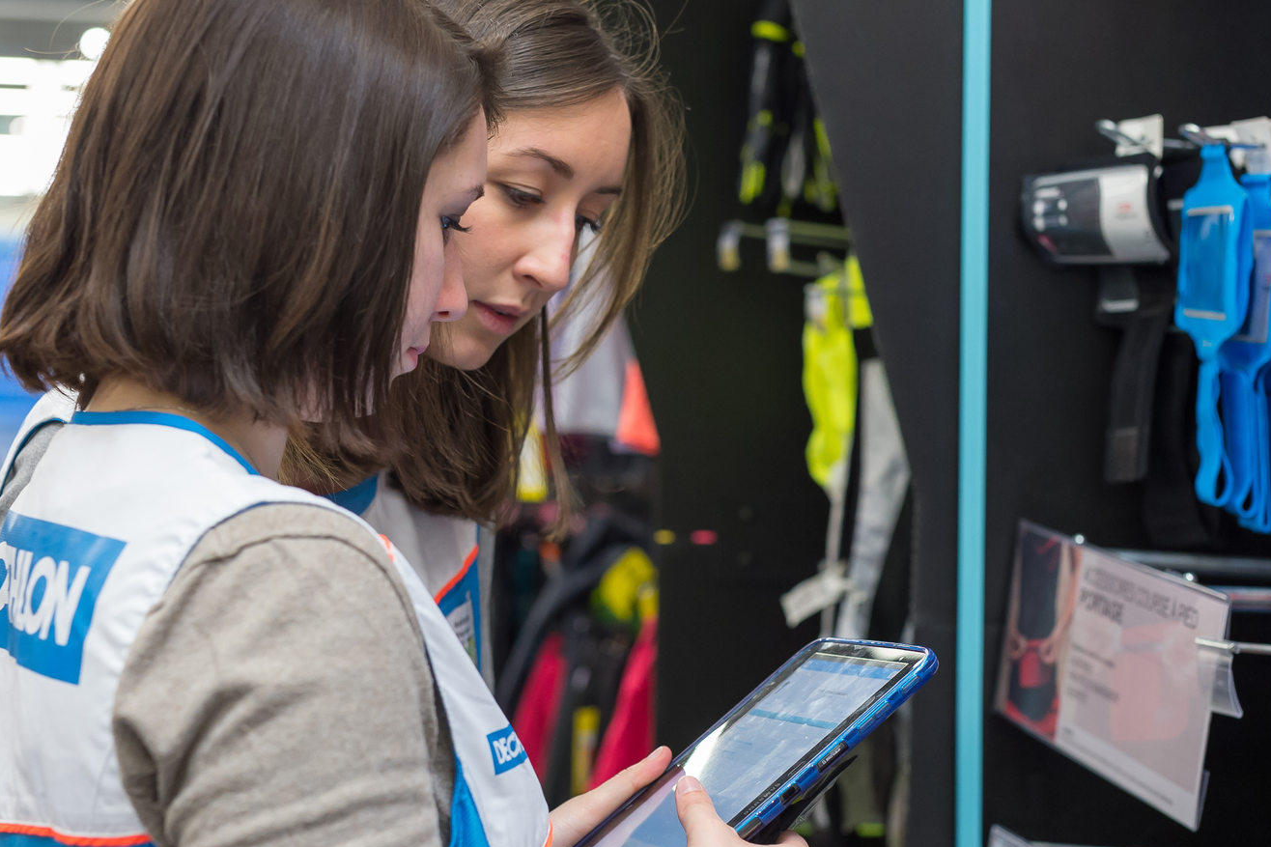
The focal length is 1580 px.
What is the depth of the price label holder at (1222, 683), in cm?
166.0
